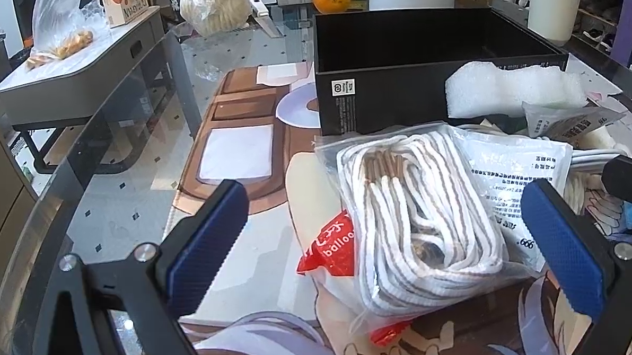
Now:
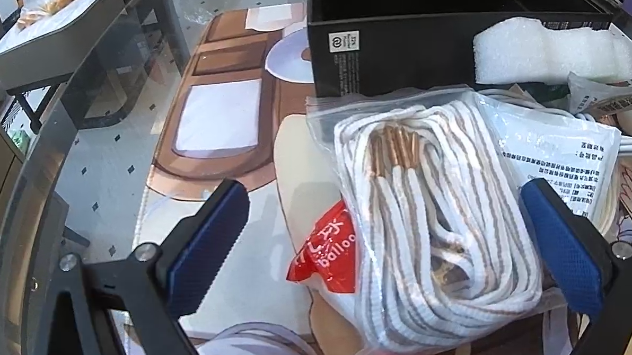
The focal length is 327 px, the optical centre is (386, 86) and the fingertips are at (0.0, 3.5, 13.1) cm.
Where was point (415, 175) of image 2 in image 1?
[399, 182]
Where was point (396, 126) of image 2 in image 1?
[385, 150]
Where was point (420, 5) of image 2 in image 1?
[407, 62]
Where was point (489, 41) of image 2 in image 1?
[456, 83]
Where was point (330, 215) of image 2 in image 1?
[333, 220]
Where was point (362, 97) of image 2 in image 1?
[358, 134]
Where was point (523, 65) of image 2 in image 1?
[480, 98]
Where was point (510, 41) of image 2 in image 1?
[470, 81]
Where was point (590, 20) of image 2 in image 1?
[547, 61]
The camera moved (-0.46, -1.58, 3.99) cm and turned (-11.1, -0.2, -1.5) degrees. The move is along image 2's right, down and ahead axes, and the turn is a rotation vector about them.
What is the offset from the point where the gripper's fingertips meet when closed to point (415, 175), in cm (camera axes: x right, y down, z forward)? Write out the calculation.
Match in image 1: (399, 182)
Lens distortion: small
Corrected for the turn = (399, 182) rotated by (11.1, 0.2, 1.5) degrees = (398, 116)
Shift in y = 116 - 175 = -59 px
Pixels from centre = 116 - 86 = 30 px
Depth = (focal length * move down - pixels from centre * move ahead) / shift = (327 * (-1.58) - 30 * 3.99) / (-59) = (-516.66 - 119.7) / (-59) = -636.36 / (-59) = 10.8 cm
Right of the camera = (x - centre x) * depth / focal length = (415 - 386) * 10.8 / 327 = 1.0 cm
Down from the camera = (y - centre y) * depth / focal length = (175 - 86) * 10.8 / 327 = 2.9 cm
From the fingertips = (right, down, depth) - fingertips = (1.0, 2.9, 10.8) - (0.0, 3.5, 13.1) = (1.0, -0.6, -2.3) cm
Would the fingertips close on that exact spot? maybe
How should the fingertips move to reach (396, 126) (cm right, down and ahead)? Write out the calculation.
Match in image 1: (385, 150)
Lens distortion: small
Corrected for the turn = (385, 150) rotated by (11.1, 0.2, 1.5) degrees = (385, 86)
Shift in y = 86 - 126 = -40 px
Pixels from centre = 86 - 86 = 0 px
Depth = (focal length * move down - pixels from centre * move ahead) / shift = (327 * (-1.58) - 0 * 3.99) / (-40) = (-516.66 - 0) / (-40) = -516.66 / (-40) = 12.9 cm
Right of the camera = (x - centre x) * depth / focal length = (396 - 386) * 12.9 / 327 = 0.4 cm
Down from the camera = (y - centre y) * depth / focal length = (126 - 86) * 12.9 / 327 = 1.6 cm
From the fingertips = (right, down, depth) - fingertips = (0.4, 1.6, 12.9) - (0.0, 3.5, 13.1) = (0.4, -1.9, -0.2) cm
Would the fingertips close on that exact spot? no
